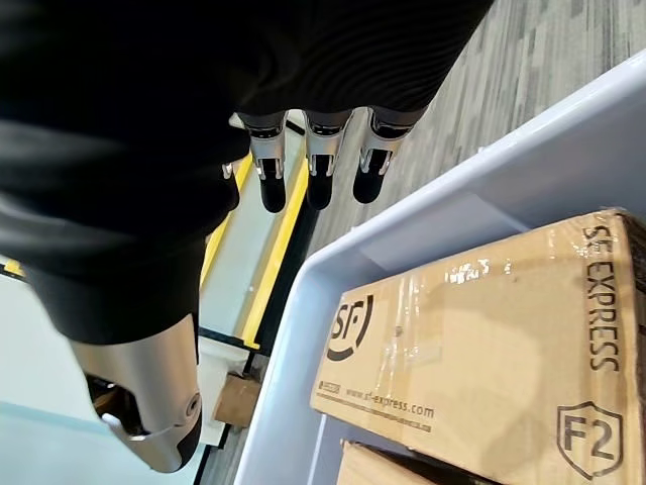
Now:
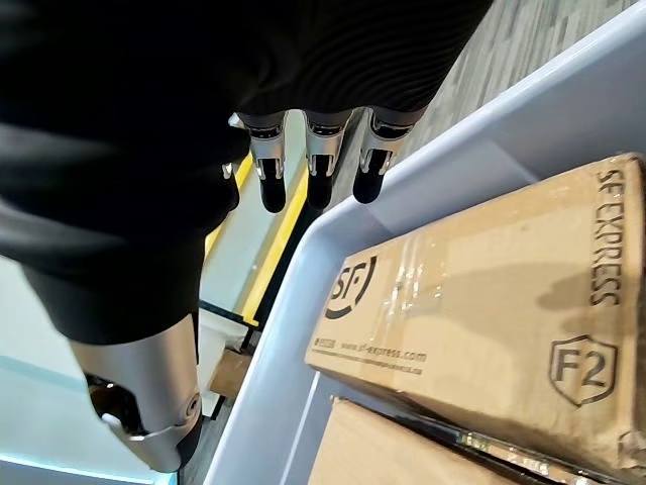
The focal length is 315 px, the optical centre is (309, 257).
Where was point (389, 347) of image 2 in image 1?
[395, 398]
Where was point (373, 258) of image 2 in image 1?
[370, 297]
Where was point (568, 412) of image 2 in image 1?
[580, 483]
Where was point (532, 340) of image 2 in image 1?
[537, 402]
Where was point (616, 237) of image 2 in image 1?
[609, 299]
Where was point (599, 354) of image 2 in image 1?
[604, 423]
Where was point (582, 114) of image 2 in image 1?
[563, 173]
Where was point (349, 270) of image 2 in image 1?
[347, 307]
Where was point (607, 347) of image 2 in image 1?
[611, 416]
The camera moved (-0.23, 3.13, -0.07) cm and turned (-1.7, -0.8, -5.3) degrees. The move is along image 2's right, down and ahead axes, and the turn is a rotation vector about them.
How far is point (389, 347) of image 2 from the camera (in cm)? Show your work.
Same point in image 1: (395, 398)
Lens distortion: small
With the camera's turn undone = (395, 398) rotated by (1.7, 0.8, 5.3) degrees = (386, 395)
Disparity in y = 395 - 347 = 48 px
Pixels from centre = 395 - 257 = 138 px
Depth = (focal length * move down - pixels from centre * move ahead) / disparity = (315 * 3.13 - 138 * (-0.07)) / 48 = (985.95 - (-9.66)) / 48 = 995.61 / 48 = 20.7 cm
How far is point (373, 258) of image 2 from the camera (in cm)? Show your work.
Same point in image 1: (370, 297)
Lens distortion: small
With the camera's turn undone = (370, 297) rotated by (1.7, 0.8, 5.3) degrees = (371, 293)
Disparity in y = 293 - 258 = 35 px
Pixels from centre = 293 - 257 = 36 px
Depth = (focal length * move down - pixels from centre * move ahead) / disparity = (315 * 3.13 - 36 * (-0.07)) / 35 = (985.95 - (-2.52)) / 35 = 988.47 / 35 = 28.2 cm
